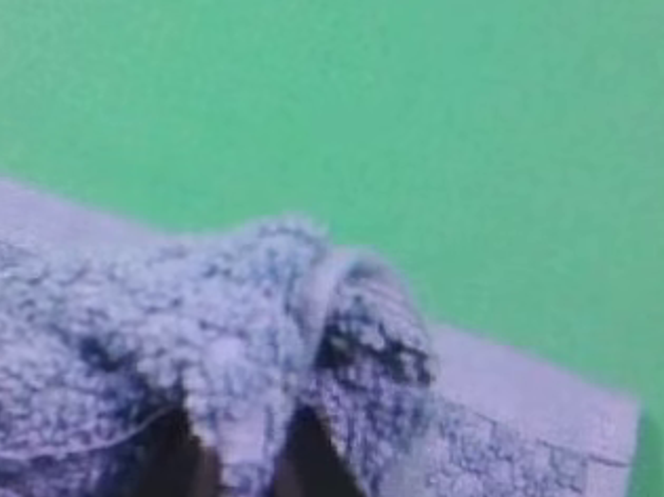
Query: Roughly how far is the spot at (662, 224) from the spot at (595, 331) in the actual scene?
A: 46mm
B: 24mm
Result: B
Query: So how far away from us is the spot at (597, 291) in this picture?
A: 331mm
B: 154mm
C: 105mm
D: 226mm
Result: D
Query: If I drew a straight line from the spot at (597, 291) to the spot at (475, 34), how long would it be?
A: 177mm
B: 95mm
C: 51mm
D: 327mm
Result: C
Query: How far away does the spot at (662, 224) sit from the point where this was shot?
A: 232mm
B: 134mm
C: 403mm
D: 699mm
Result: A
